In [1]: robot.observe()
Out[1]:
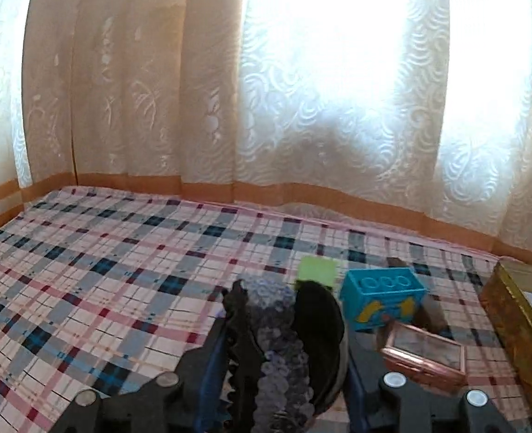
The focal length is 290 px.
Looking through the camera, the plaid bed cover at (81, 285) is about 22.1 centimeters away.
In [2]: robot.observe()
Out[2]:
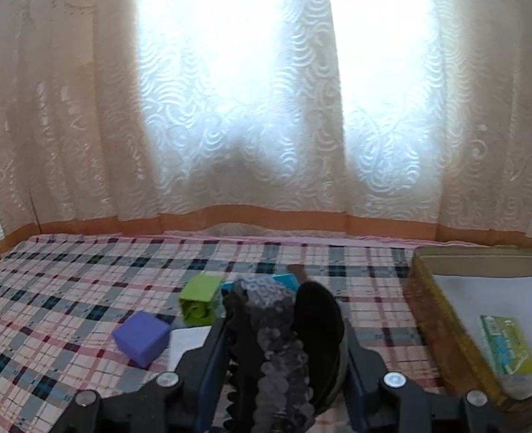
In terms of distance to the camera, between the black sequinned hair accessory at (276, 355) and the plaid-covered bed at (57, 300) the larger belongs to the plaid-covered bed.
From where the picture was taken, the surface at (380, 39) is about 28.1 centimeters away.
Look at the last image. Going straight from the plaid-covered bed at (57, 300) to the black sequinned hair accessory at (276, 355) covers 32.2 centimeters.
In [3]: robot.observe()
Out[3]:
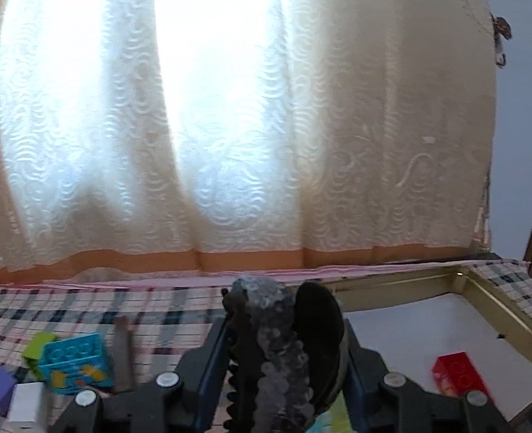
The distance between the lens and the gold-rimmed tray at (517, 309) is 19.6 centimeters.
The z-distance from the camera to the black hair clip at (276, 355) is 8.9 centimeters.
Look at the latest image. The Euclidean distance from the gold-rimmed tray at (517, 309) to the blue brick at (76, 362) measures 42.3 centimeters.
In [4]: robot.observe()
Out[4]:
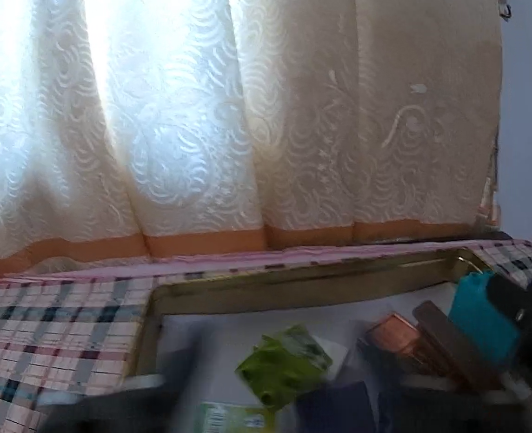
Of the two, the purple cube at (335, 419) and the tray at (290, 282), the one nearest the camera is the purple cube.
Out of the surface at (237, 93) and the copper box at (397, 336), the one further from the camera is the surface at (237, 93).
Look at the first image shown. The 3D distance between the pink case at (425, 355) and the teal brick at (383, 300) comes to 5.4 centimeters.
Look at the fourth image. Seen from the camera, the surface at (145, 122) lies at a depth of 25.0 centimeters.
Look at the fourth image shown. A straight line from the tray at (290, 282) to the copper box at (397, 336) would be 9.3 centimeters long.
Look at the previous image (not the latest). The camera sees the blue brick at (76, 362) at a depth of 17.3 centimeters.
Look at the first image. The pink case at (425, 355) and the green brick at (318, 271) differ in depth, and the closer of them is the pink case.
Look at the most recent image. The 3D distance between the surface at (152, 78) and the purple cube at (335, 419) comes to 29.6 centimeters.
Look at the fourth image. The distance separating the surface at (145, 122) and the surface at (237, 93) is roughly 9.2 centimeters.
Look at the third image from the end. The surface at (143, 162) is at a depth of 38.0 centimeters.
